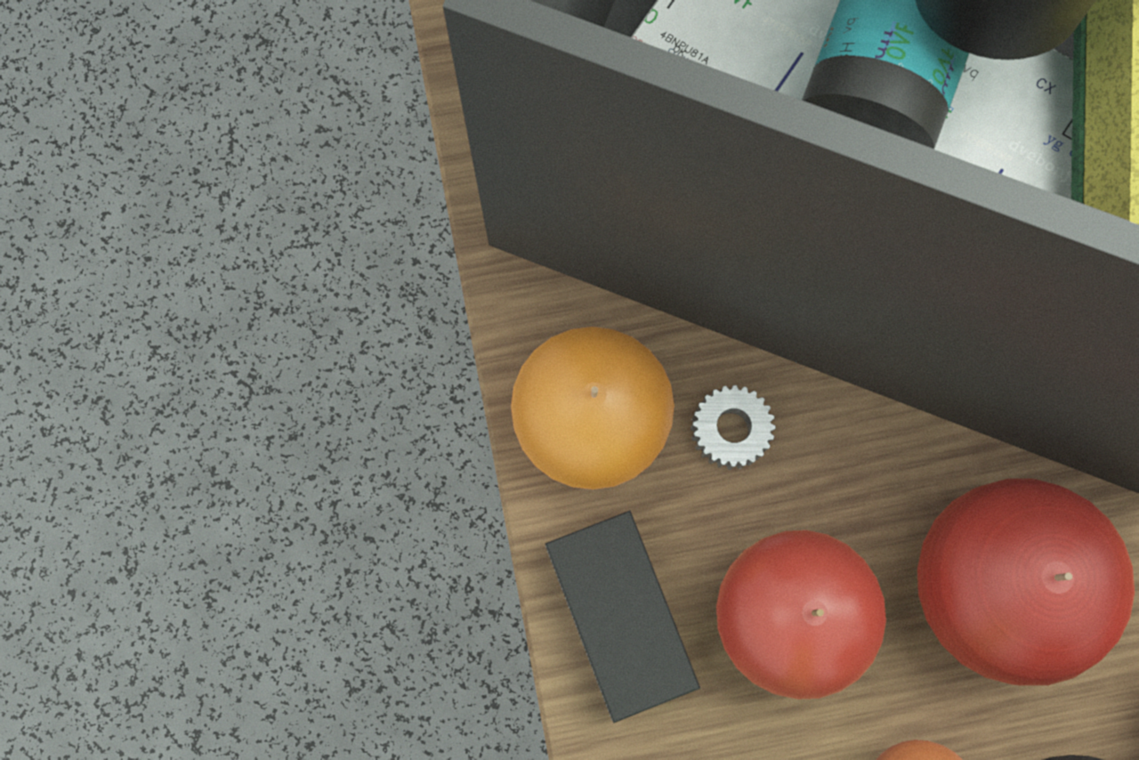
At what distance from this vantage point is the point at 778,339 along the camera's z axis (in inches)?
20.85

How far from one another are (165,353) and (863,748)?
1107 mm

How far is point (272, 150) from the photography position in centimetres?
150.4

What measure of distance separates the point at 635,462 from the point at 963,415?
0.139 meters

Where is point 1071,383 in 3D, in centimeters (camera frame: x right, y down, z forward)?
(16.9, 0.1, 44.2)

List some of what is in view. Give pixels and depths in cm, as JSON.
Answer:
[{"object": "box", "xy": [622, 617], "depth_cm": 51.1}]

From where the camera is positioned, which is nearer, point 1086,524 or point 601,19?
point 1086,524

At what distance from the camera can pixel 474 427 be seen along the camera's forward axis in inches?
56.92

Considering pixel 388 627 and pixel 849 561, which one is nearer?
pixel 849 561

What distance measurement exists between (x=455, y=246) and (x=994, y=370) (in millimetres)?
230

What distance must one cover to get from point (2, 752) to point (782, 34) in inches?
48.25

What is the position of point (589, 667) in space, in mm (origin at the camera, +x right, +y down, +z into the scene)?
(8, 116, 530)

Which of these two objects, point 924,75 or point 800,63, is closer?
point 924,75

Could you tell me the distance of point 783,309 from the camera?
1.600 ft

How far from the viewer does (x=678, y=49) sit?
50.6 cm

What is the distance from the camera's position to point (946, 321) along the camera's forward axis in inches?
17.00

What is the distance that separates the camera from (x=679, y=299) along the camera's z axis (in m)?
0.529

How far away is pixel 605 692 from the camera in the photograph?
50.6 centimetres
